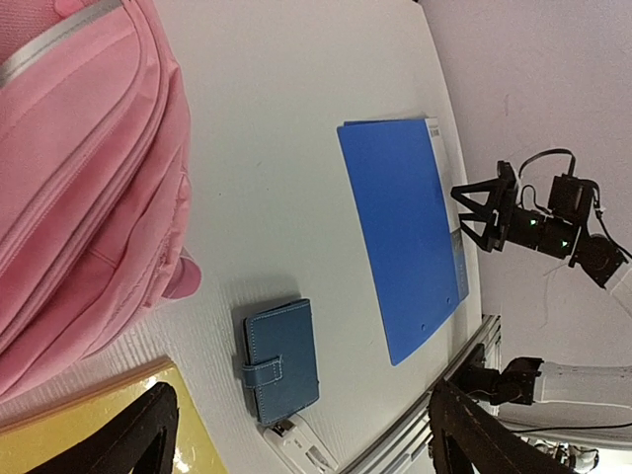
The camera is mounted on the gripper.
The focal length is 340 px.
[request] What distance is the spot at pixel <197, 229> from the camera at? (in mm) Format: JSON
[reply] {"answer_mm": 254}
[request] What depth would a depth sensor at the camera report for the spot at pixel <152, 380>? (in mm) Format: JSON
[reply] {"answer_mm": 208}
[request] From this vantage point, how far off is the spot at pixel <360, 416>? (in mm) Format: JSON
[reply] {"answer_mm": 370}
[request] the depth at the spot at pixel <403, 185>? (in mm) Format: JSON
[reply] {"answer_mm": 453}
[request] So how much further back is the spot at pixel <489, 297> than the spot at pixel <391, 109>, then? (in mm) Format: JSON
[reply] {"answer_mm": 214}
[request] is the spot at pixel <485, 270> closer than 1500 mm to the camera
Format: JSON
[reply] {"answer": true}
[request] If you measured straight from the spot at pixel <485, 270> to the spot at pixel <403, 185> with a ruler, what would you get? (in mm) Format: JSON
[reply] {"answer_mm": 361}
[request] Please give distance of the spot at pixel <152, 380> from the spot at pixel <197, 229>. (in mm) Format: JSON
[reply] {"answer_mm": 121}
